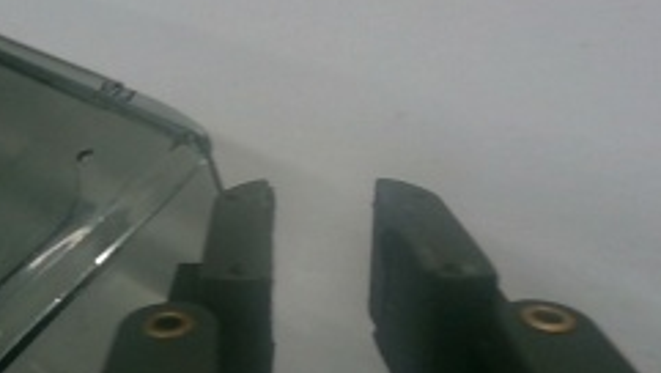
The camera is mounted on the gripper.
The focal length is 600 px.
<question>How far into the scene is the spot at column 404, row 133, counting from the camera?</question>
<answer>16.8 cm</answer>
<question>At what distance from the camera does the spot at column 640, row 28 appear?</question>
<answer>18.3 cm</answer>
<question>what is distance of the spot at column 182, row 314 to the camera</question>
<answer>7.2 cm</answer>
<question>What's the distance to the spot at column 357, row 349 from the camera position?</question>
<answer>12.7 cm</answer>
